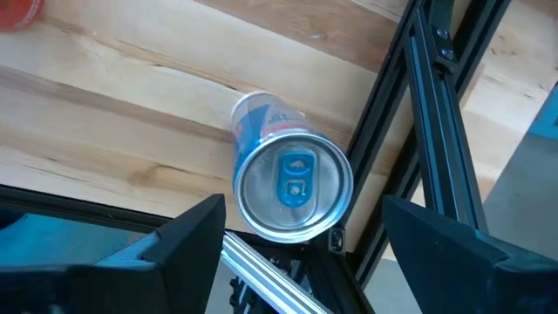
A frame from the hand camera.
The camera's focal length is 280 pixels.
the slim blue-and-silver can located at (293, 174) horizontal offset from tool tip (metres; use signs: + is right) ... -0.007
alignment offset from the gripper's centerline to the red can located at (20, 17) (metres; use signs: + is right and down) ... [-0.192, -0.078]
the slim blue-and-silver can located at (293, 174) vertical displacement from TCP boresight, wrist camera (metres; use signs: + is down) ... -0.006
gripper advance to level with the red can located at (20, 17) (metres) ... 0.119
